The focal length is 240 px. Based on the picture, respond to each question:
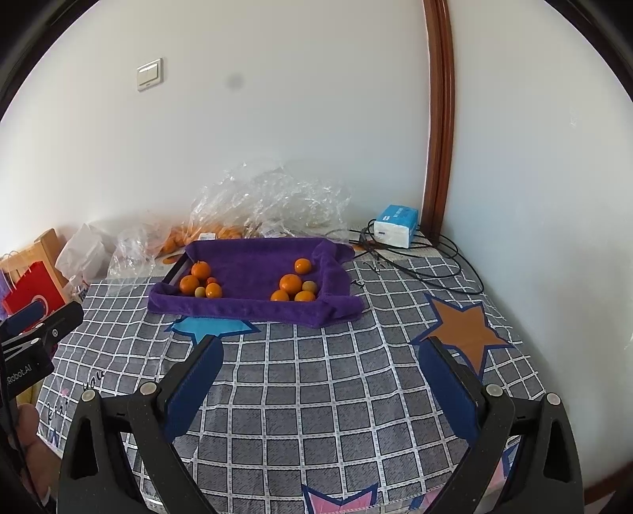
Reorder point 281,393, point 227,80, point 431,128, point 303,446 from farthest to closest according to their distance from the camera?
point 431,128, point 227,80, point 281,393, point 303,446

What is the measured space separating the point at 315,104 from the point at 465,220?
48.8cm

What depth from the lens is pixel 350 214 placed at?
0.687 metres

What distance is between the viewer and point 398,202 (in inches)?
26.92

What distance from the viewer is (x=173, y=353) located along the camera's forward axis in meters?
0.315

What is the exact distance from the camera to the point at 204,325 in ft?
1.212

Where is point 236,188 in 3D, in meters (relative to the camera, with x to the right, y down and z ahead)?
(-0.218, -0.209, 0.576)

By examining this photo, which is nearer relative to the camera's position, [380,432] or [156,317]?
[380,432]

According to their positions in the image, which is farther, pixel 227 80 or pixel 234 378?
pixel 227 80

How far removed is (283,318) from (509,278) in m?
0.459

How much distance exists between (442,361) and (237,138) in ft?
2.146

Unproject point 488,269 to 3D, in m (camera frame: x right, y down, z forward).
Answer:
(0.388, 0.000, 0.474)

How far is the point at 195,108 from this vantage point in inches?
18.85

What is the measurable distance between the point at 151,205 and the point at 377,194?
68.8 centimetres

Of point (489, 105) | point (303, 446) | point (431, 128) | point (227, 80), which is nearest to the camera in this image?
point (303, 446)

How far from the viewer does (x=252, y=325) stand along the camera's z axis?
0.374 m

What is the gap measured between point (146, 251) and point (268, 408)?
1.589ft

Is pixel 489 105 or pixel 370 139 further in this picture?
pixel 370 139

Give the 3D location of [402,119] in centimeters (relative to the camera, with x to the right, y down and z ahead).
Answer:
(22.2, -41.0, 55.2)

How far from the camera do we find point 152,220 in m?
0.624

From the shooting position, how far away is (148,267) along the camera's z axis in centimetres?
47.1

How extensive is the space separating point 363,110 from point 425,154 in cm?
22.1

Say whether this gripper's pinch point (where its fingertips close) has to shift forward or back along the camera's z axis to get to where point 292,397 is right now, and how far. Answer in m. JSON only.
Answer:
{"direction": "forward", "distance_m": 0.141}

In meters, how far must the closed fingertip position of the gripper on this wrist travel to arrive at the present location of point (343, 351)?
0.218

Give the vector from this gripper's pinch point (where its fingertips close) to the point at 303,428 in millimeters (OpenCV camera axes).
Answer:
(-22, 146, 108)

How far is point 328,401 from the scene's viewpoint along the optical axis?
0.265 meters

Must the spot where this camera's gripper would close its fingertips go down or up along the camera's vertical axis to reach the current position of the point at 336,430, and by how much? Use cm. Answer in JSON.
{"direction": "down", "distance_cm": 14.8}
